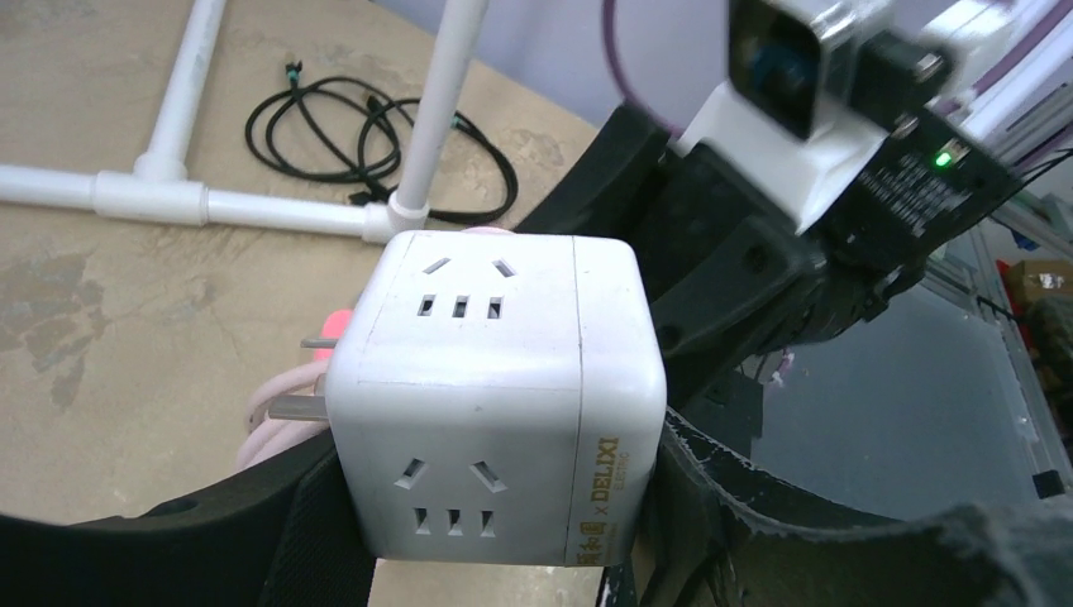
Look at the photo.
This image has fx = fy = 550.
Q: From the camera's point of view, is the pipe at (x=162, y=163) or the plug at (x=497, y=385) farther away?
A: The pipe, it's more distant.
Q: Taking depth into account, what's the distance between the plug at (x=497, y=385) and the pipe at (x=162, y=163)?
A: I get 44.1 cm.
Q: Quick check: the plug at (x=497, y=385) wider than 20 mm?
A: yes
